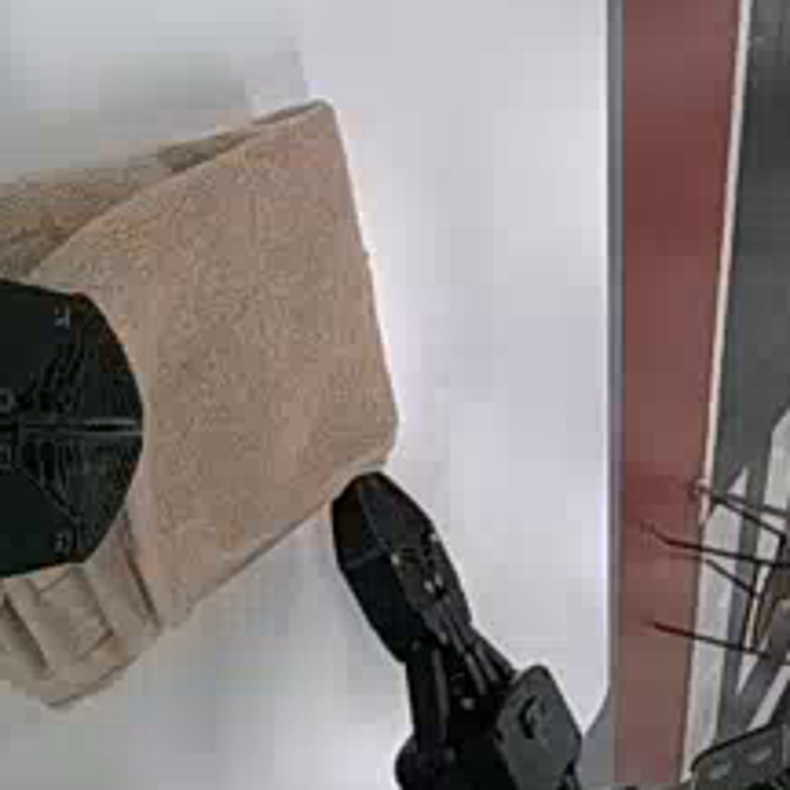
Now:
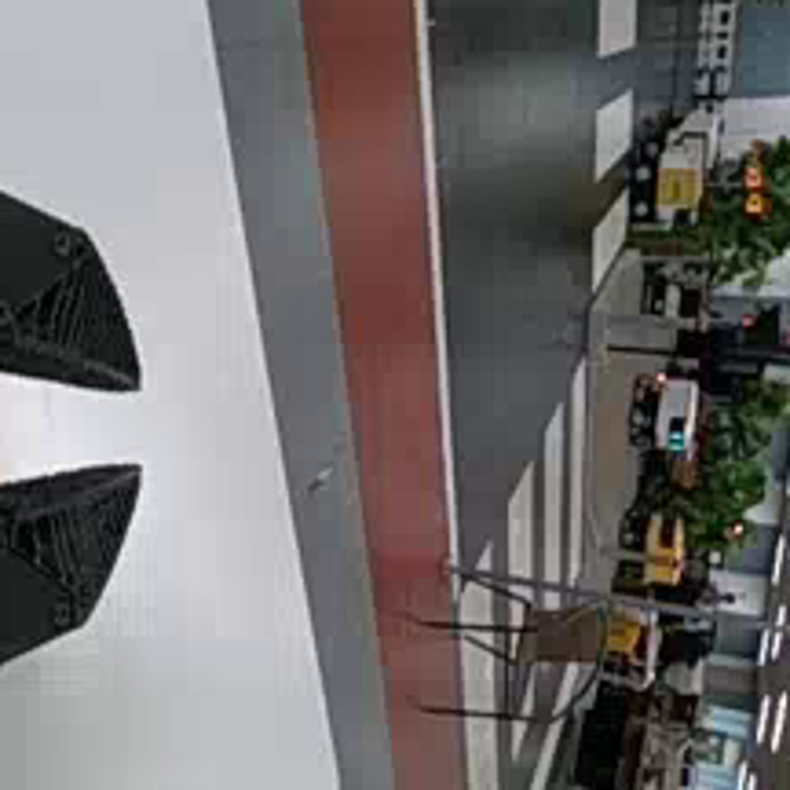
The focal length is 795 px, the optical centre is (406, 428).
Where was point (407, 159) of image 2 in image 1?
[717, 34]
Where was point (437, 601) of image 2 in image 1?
[682, 520]
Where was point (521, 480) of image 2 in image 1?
out of view
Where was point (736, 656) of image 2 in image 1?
out of view
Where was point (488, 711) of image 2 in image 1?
[720, 639]
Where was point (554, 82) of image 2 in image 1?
out of view
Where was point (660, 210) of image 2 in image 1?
out of view
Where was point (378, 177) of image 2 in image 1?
[682, 55]
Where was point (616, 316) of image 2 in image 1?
out of view
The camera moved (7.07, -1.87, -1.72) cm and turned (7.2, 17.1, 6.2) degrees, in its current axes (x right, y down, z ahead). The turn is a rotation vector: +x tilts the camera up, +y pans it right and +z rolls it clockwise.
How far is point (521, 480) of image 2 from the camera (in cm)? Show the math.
Same point in image 1: out of view, so can't triangulate
Depth ≈ 495.4 cm
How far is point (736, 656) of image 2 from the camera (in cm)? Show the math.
Same point in image 1: out of view, so can't triangulate
Depth ≈ 956.4 cm
